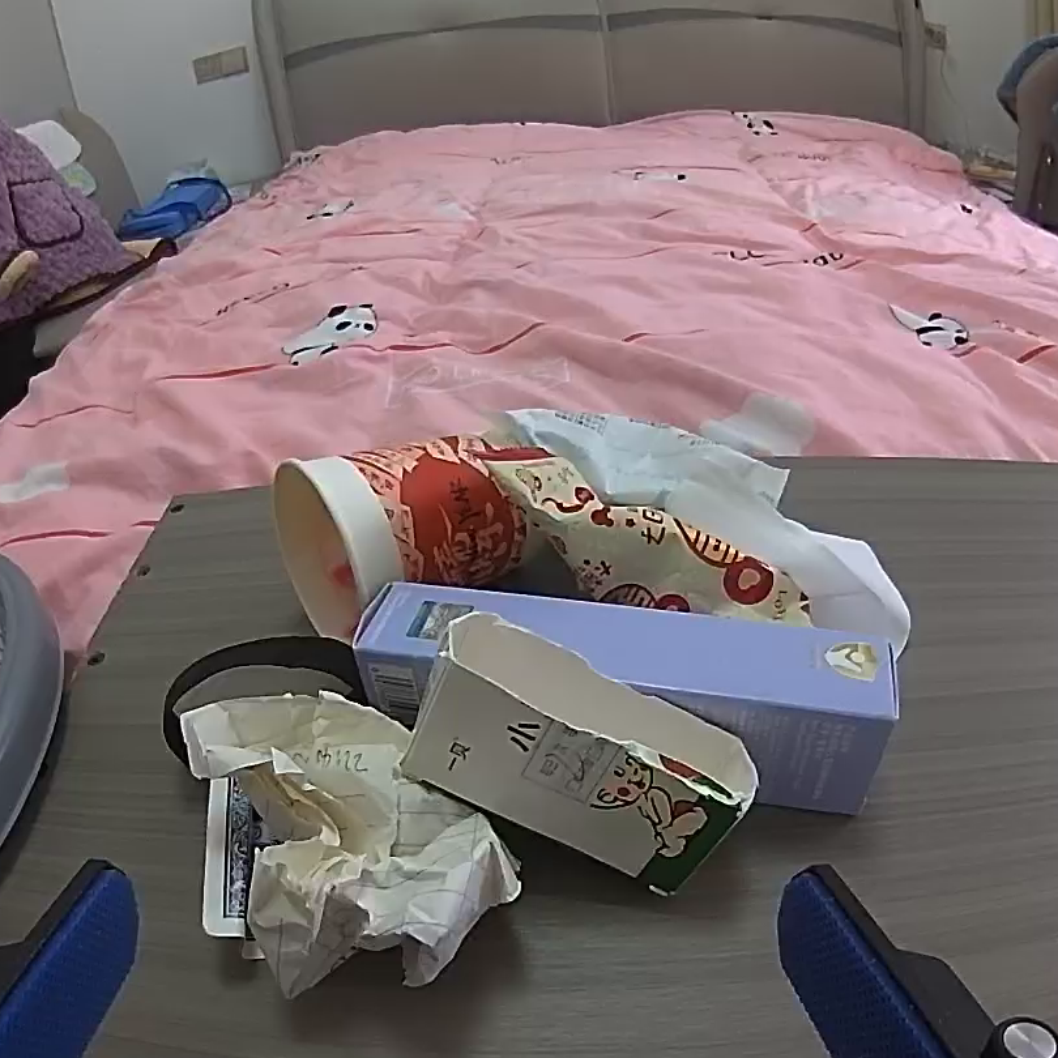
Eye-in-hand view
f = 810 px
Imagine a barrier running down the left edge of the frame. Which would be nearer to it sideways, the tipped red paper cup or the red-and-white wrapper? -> the tipped red paper cup
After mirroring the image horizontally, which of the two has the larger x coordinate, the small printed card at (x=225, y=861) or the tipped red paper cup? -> the small printed card
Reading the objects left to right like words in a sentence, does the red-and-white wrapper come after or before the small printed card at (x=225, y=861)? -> after
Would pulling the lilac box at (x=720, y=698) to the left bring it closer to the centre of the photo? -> yes
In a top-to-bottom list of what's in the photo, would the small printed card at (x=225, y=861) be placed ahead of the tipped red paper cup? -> no
